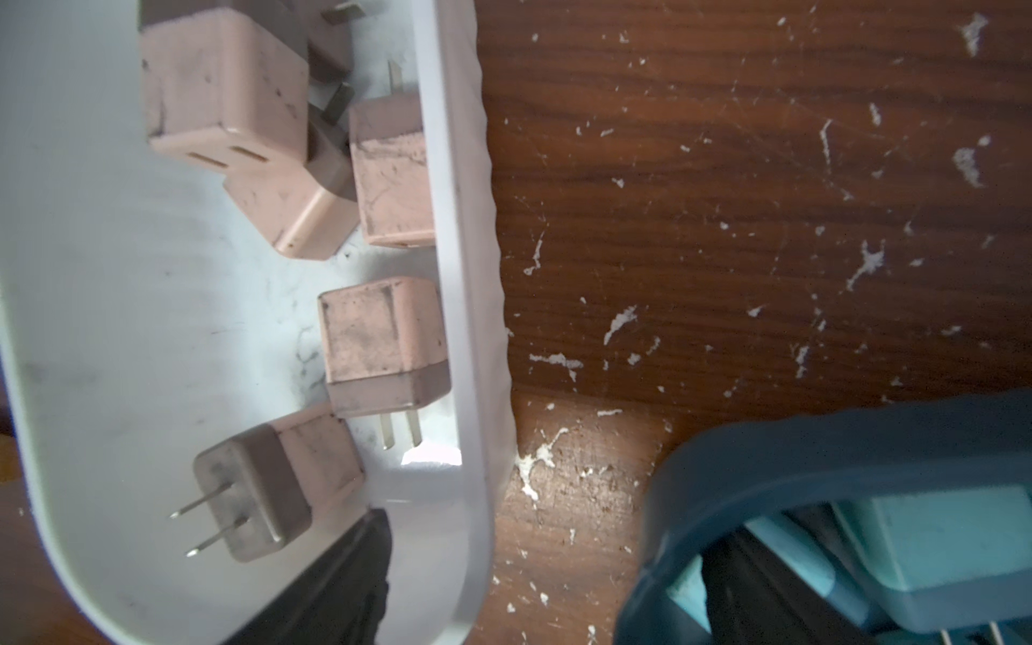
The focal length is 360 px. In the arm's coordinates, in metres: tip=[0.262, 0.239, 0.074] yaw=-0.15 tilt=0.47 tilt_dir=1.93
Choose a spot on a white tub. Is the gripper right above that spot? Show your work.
White tub: at (159, 328)
Spot straight below the gripper: (569, 448)
Error right in the image: about -0.163 m
Error up in the image: about 0.046 m
Image right, in the arm's axes = (cos(yaw), sin(yaw)) = (cos(-0.15), sin(-0.15)) = (0.989, -0.149)
Image up, in the arm's axes = (-sin(yaw), cos(yaw)) = (0.149, 0.989)
Move = error right * image right + error up * image up = -0.163 * (0.989, -0.149) + 0.046 * (0.149, 0.989) = (-0.154, 0.070) m
Target = tip + move = (0.262, 0.239) + (-0.154, 0.070) = (0.108, 0.309) m
Length of the move = sqrt((-0.154)^2 + 0.070^2) = 0.169 m
Lined up (within 0.02 m)? 0.169 >= 0.02, so no
